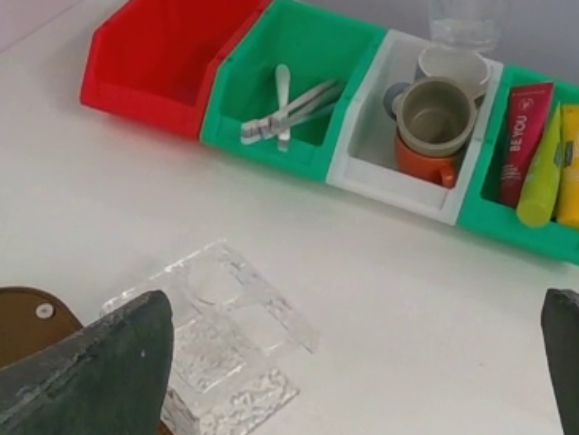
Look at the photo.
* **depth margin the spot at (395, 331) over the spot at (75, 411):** 17 inches
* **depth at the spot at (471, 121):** 22 inches
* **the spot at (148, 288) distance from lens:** 21 inches
